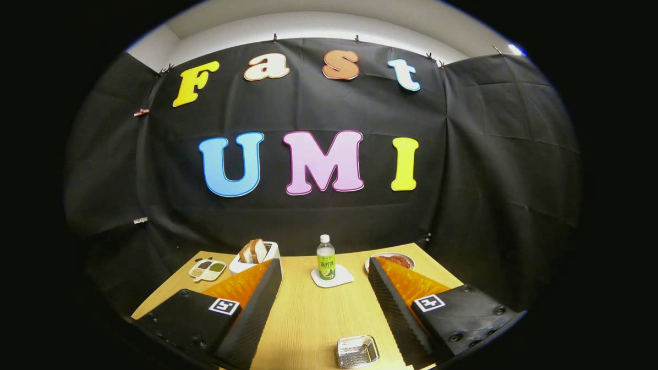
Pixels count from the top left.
Point <295, 100> from the wooden table at <305, 316>, distance in cm?
approx. 94.4cm
How much distance lies between point <311, 279> and point <335, 232>, point to point in cm?
approx. 29.8cm
What's the distance to point <295, 100> from the camera position in cm?
approx. 73.0cm
With the wooden table at <305, 316> as zero, what's the depth of point <228, 151> in cm?
approx. 34.7cm
Quick one: depth of point <283, 137> in cm?
approx. 74.7cm
